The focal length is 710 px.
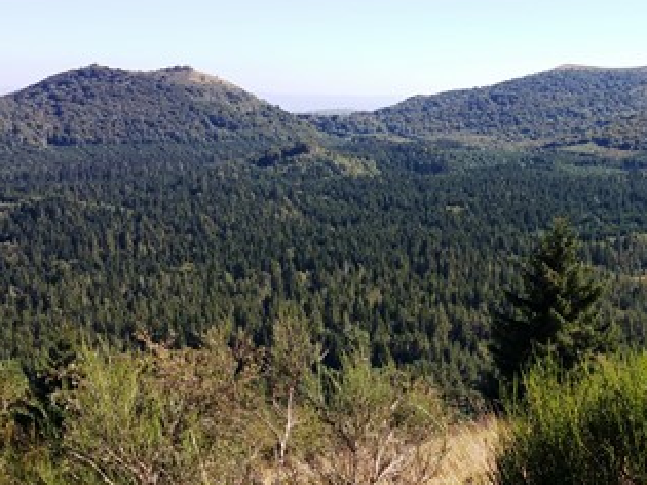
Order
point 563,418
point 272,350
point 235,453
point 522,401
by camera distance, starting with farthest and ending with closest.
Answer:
point 272,350
point 235,453
point 522,401
point 563,418

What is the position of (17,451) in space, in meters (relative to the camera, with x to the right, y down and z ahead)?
(-5.53, 3.89, 14.34)

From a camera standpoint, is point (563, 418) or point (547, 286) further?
point (547, 286)

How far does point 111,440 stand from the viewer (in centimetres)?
534

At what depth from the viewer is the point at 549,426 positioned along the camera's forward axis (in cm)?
295

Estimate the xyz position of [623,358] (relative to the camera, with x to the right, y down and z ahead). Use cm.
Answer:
(146, 57, 325)

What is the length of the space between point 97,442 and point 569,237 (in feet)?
77.9

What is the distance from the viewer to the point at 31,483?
8841 millimetres

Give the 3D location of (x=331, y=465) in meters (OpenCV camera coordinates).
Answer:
(0.07, 1.45, 4.62)

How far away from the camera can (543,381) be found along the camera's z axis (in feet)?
10.6

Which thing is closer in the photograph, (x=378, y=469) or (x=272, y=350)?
(x=378, y=469)

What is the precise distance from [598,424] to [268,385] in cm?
954

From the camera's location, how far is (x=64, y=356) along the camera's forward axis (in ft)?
114

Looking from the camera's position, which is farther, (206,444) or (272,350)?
(272,350)

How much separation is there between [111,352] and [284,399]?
338 centimetres

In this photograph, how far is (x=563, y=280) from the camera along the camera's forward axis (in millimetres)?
25377

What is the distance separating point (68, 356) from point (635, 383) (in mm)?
34472

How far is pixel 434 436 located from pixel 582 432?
4427mm

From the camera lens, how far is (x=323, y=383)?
8.80 meters

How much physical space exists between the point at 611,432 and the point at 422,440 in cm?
334

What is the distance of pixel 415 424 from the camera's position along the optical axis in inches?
273

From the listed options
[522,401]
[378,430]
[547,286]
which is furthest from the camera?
[547,286]

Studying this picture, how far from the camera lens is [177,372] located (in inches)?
410
